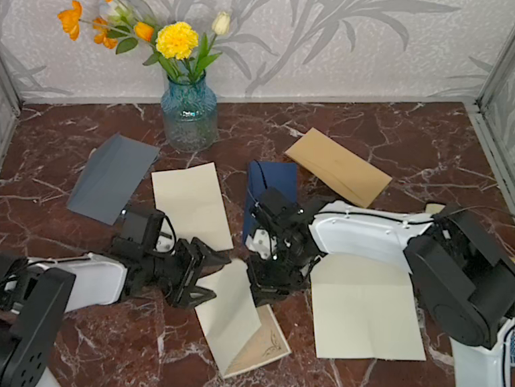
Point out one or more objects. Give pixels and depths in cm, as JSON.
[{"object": "cream unfolded paper sheet", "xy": [369, 318], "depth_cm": 88.9}, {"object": "blue glass vase", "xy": [188, 110], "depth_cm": 105.0}]
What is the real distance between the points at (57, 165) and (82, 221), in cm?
17.1
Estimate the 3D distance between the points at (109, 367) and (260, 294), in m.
0.286
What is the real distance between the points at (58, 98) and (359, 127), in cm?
76.1
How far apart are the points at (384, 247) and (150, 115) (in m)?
0.759
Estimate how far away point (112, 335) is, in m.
0.871
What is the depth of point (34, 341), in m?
0.462
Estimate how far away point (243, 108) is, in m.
1.229
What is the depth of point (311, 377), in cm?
82.8
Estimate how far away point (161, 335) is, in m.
0.870
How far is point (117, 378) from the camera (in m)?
0.825
